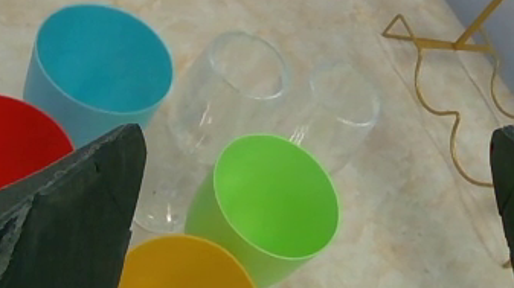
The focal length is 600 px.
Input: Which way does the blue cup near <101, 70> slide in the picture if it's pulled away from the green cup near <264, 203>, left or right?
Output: left
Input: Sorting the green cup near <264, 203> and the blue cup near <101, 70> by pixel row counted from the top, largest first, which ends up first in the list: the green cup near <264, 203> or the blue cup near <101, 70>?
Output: the green cup
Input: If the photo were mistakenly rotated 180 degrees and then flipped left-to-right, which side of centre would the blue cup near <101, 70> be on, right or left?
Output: left
